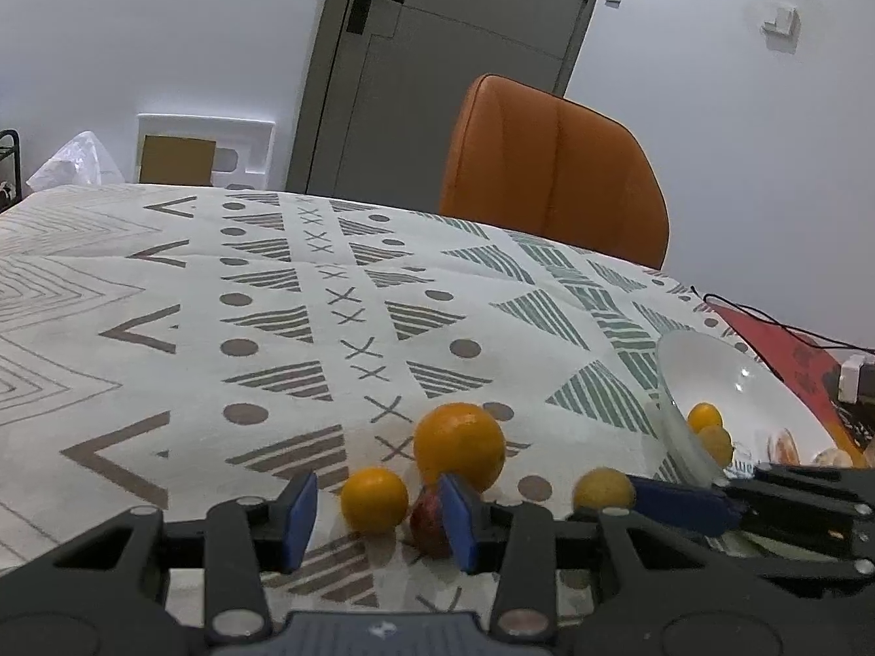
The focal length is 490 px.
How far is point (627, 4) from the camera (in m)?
1.109
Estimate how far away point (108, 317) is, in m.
0.228
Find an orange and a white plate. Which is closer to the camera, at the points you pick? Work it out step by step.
Orange: at (461, 440), depth ≈ 18.1 cm
White plate: at (701, 366), depth ≈ 30.7 cm
Depths: 18.1 < 30.7
Answer: orange
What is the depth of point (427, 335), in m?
0.278
